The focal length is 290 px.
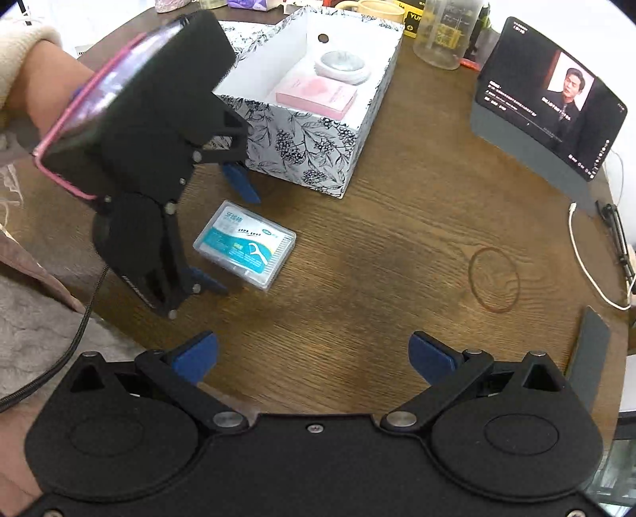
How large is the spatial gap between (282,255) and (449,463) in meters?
0.221

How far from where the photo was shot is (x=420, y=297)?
0.266 meters

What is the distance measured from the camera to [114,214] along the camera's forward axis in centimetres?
11.2

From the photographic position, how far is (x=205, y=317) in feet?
0.820

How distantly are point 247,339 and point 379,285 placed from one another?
0.129 meters

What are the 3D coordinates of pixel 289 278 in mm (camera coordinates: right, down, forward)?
(-22, 16, 267)

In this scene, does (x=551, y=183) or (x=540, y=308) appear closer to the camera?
(x=540, y=308)

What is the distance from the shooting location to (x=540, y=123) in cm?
35.4

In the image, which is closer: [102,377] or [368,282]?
[102,377]

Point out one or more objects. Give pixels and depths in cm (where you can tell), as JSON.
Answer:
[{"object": "thin rubber band", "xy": [494, 278]}, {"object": "pink flat packet", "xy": [315, 95], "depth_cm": 33.9}, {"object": "tablet", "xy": [557, 99]}, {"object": "white cable", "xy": [584, 269]}, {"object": "clear measuring cup", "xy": [445, 35]}, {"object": "cream sleeve", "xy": [24, 55]}]

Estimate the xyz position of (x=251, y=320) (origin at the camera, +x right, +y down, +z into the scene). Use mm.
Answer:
(-55, 52, 252)

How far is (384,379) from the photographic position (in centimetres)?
23.8

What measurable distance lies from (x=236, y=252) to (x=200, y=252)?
3.8 centimetres

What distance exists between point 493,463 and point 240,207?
0.261 meters

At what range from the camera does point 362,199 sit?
303 millimetres

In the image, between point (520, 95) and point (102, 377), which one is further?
point (520, 95)

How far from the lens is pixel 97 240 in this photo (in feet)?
0.376

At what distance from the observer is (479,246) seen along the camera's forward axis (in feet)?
0.953
